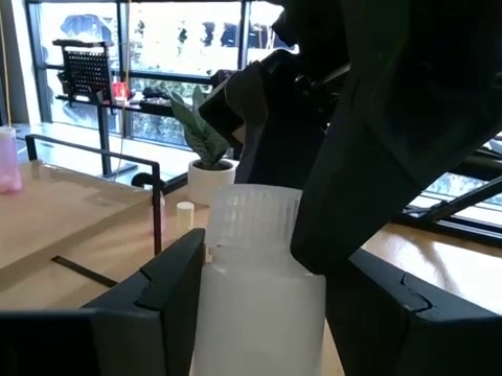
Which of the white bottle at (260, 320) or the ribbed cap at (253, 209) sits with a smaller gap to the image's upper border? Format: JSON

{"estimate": "the ribbed cap"}

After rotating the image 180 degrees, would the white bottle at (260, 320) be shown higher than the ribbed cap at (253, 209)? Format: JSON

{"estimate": "yes"}

